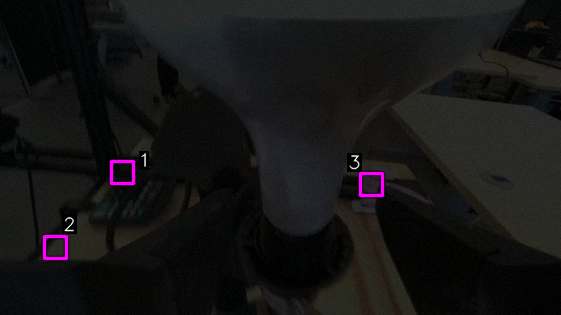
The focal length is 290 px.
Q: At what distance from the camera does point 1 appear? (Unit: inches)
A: Roughly 25.0 inches
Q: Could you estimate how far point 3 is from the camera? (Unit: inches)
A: Roughly 25.5 inches
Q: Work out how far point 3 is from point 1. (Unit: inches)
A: Roughly 22.5 inches
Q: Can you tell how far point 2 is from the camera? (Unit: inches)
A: Roughly 19.0 inches
